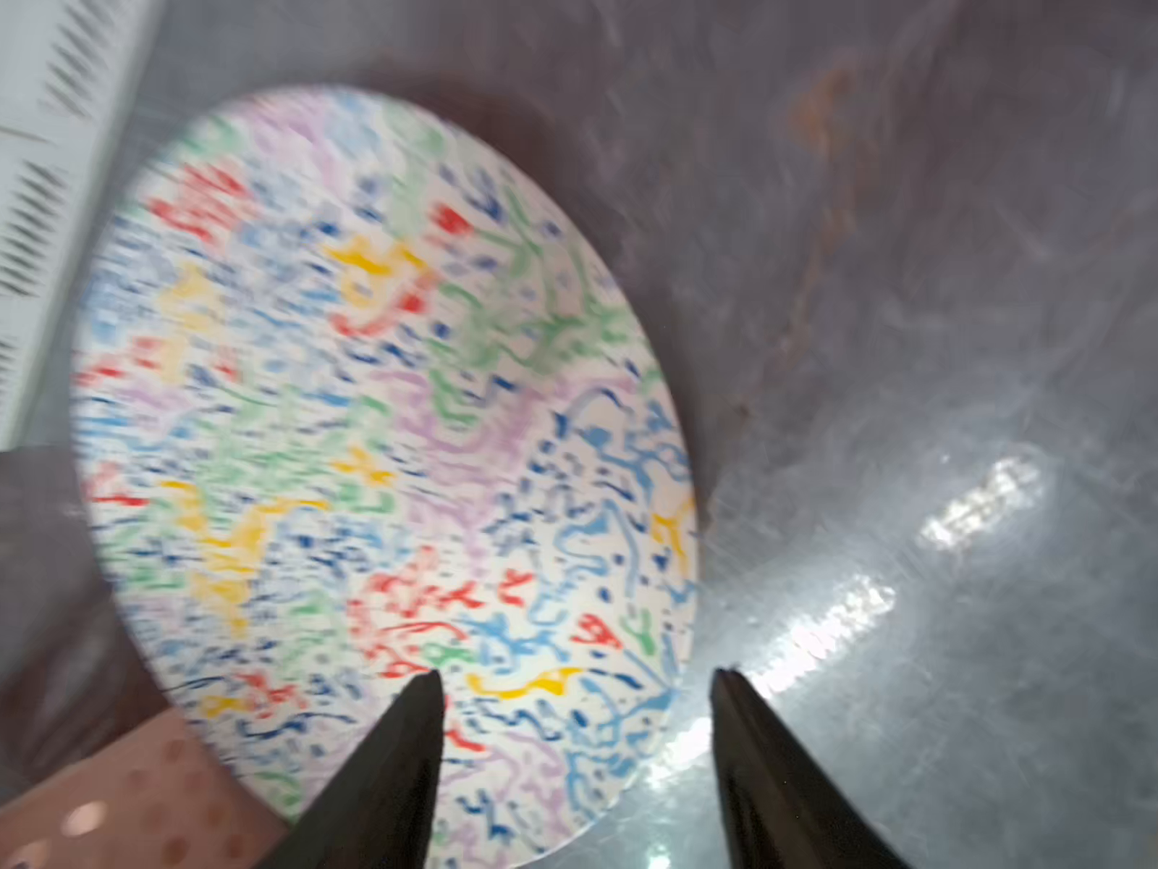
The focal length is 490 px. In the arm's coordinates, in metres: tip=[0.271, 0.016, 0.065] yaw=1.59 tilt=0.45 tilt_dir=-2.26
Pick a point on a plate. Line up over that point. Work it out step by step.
Plate: at (383, 460)
Where the gripper would land: (635, 579)
Error right in the image ≈ -0.091 m
Error up in the image ≈ 0.026 m
Image right, in the arm's axes = (cos(yaw), sin(yaw)) = (cos(1.59), sin(1.59)) = (-0.019, 1.000)
Image up, in the arm's axes = (-sin(yaw), cos(yaw)) = (-1.000, -0.019)
Move = error right × image right + error up × image up = -0.091 × (-0.019, 1.000) + 0.026 × (-1.000, -0.019) = (-0.024, -0.091) m
Goal = tip + move = (0.271, 0.016) + (-0.024, -0.091) = (0.247, -0.075) m
Distance to move = √((-0.024)² + (-0.091)²) = 0.094 m
Lined up to begin with (within 0.02 m)? 0.094 ≥ 0.02, so no
